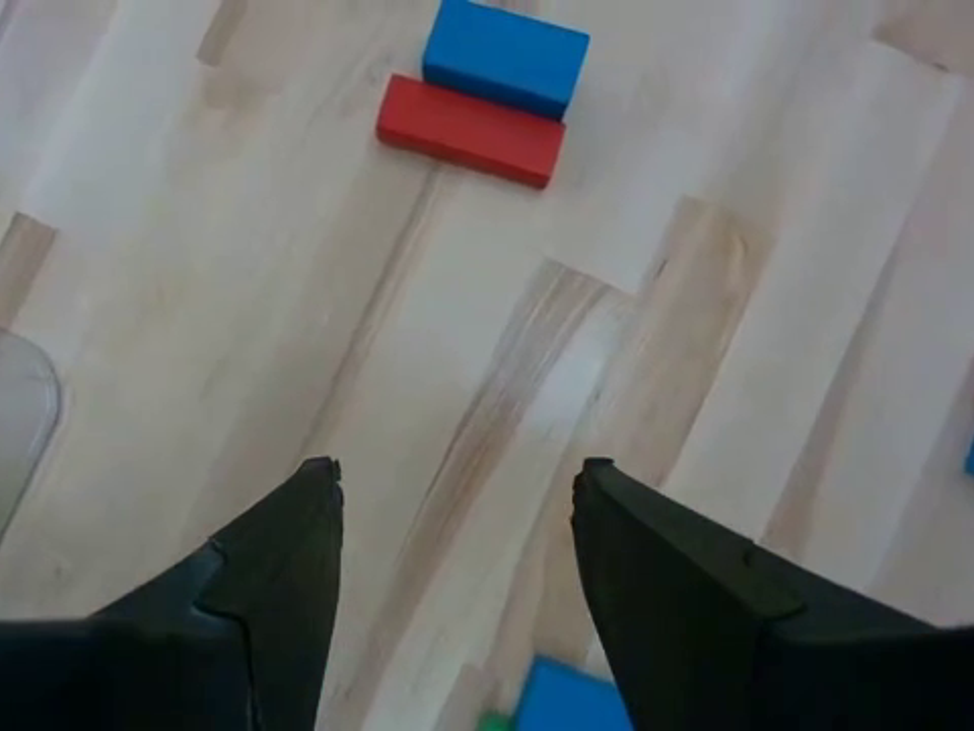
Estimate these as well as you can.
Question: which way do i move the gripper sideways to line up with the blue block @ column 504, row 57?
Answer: right

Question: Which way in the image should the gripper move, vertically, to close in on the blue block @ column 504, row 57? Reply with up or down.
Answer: up

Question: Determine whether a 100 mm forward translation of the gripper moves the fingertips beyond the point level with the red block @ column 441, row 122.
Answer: no

